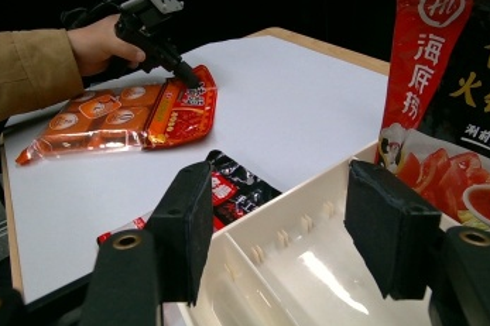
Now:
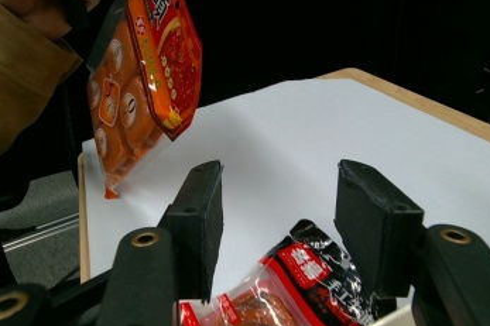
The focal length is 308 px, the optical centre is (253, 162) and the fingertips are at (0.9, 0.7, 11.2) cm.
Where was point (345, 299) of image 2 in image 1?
[249, 208]
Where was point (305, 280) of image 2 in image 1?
[216, 199]
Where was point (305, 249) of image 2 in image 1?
[217, 176]
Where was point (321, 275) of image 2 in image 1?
[229, 194]
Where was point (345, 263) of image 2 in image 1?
[249, 180]
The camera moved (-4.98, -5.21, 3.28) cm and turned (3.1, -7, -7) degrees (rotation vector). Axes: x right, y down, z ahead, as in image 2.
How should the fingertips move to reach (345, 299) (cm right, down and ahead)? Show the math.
Same point in image 1: (249, 208)
Lens distortion: small
Without the rotation = (249, 208) rotated by (-3.1, 7, 7) degrees = (280, 227)
Parallax in y = 227 - 299 = -72 px
Pixels from centre = 227 - 162 = 65 px
Depth = (focal length · move down - pixels from centre · move ahead) / parallax = (308 · (-5.21) - 65 · 3.28) / (-72) = (-1604.68 - 213.2) / (-72) = -1817.88 / (-72) = 25.2 cm
Right of the camera = (x - centre x) · depth / focal length = (345 - 253) · 25.2 / 308 = 7.5 cm
Down from the camera = (y - centre y) · depth / focal length = (299 - 162) · 25.2 / 308 = 11.2 cm
From the fingertips = (right, down, depth) - fingertips = (7.5, 11.2, 25.2) - (0.9, 0.7, 11.2) = (6.6, 10.5, 14.0) cm
Between the fingers? no
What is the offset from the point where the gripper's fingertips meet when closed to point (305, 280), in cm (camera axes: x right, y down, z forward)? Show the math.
Same point in image 1: (216, 199)
Lens distortion: small
Without the rotation = (216, 199) rotated by (-3.1, 7, 7) degrees = (248, 213)
Parallax in y = 213 - 280 = -67 px
Pixels from centre = 213 - 162 = 51 px
Depth = (focal length · move down - pixels from centre · move ahead) / parallax = (308 · (-5.21) - 51 · 3.28) / (-67) = (-1604.68 - 167.28) / (-67) = -1771.96 / (-67) = 26.4 cm
Right of the camera = (x - centre x) · depth / focal length = (305 - 253) · 26.4 / 308 = 4.5 cm
Down from the camera = (y - centre y) · depth / focal length = (280 - 162) · 26.4 / 308 = 10.1 cm
From the fingertips = (right, down, depth) - fingertips = (4.5, 10.1, 26.4) - (0.9, 0.7, 11.2) = (3.6, 9.4, 15.2) cm
Between the fingers? no
